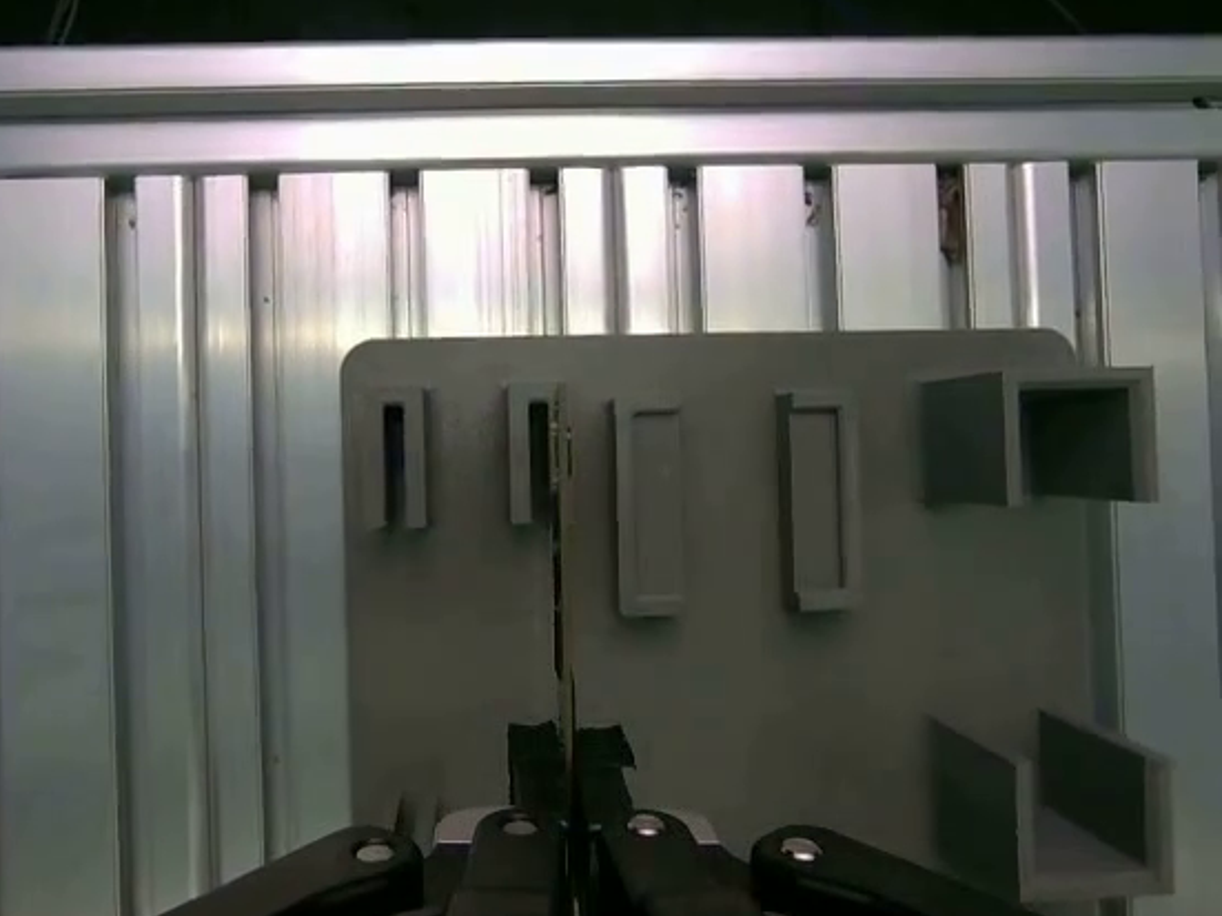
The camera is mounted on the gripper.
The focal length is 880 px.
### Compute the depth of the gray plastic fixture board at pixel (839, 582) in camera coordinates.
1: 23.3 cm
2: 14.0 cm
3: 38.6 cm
1

